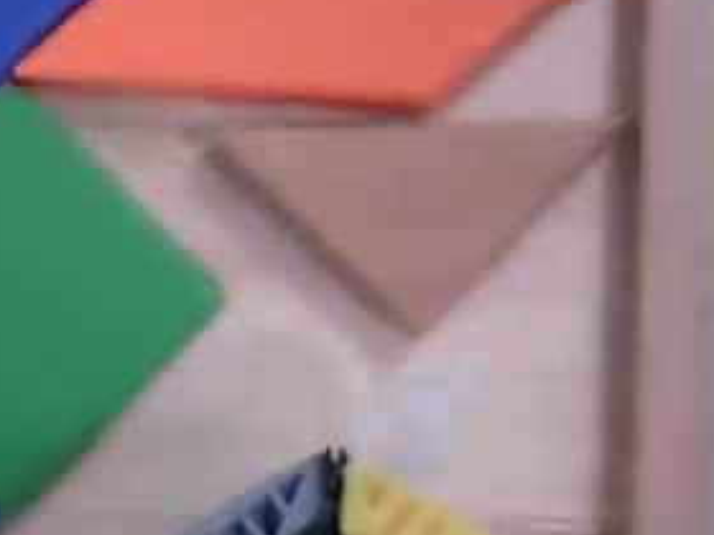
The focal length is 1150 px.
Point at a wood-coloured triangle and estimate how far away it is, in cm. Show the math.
Position in the image: (411, 207)
Edge pixels: (415, 126), (420, 330)
Apparent span = sqrt((420 - 415)^2 + (330 - 126)^2) = 204 px
Real span ≈ 2.5 cm
Depth = focal length * real span / apparent span = 1150 * 2.5 / 204 = 14.1 cm
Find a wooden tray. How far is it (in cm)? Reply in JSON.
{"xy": [552, 411], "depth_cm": 14.0}
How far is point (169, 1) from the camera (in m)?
0.134
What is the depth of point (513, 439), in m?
0.140
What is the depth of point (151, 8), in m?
0.134
